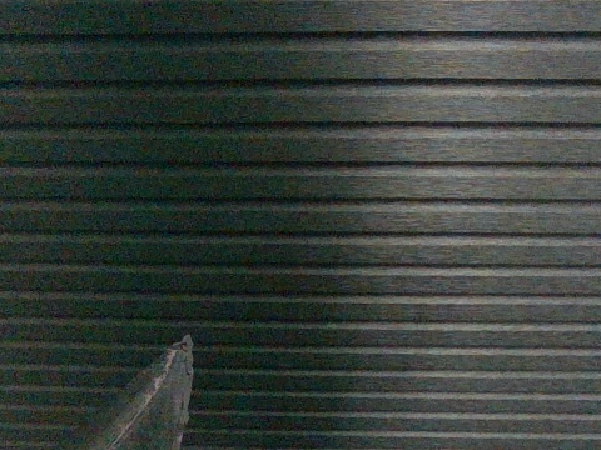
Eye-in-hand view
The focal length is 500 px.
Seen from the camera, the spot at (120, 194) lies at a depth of 29.5 centimetres.
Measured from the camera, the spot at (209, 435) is 39.5 centimetres away.
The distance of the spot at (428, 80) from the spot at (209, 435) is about 31.1 centimetres.
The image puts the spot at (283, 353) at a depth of 34.5 centimetres.
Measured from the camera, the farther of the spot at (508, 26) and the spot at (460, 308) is the spot at (460, 308).
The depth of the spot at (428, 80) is 25.0 centimetres.
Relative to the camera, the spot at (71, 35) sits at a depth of 25.8 centimetres.
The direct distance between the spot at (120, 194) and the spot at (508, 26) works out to 22.3 centimetres.
